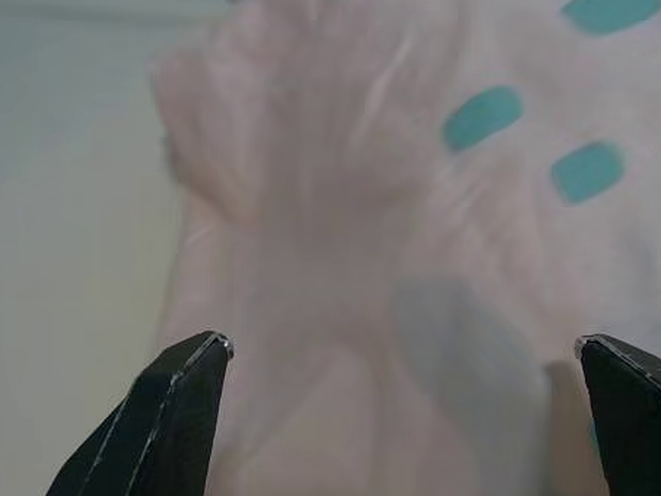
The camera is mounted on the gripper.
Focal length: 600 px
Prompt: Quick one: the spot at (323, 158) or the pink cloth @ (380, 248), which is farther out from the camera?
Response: spot at (323, 158)

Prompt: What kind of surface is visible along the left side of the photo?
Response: A plain, pale, smooth surface

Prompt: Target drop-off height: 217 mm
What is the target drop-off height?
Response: The target drop-off height is 217 mm.

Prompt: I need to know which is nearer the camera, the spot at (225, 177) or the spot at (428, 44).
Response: spot at (428, 44)

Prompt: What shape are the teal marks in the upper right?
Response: Rounded rectangles or ovals

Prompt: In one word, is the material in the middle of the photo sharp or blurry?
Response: Blurry

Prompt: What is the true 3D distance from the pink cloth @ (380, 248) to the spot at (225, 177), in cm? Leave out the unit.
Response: 13.7

